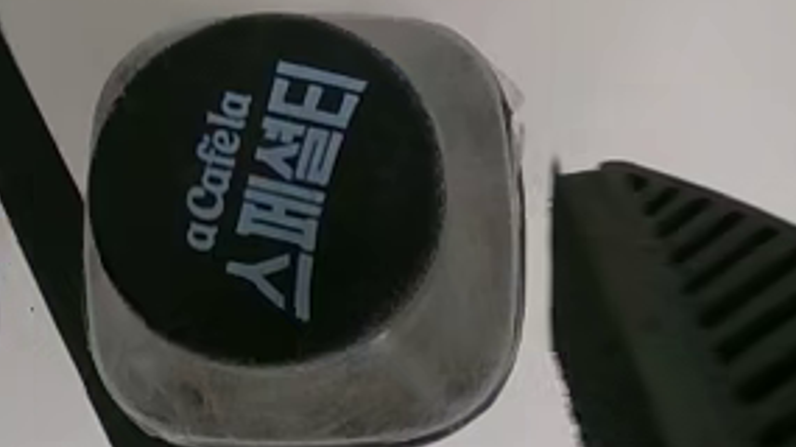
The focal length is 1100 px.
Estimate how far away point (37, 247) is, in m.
0.28
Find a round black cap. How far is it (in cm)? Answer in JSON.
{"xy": [269, 177], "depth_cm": 11.8}
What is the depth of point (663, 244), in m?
0.10
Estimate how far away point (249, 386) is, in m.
0.14
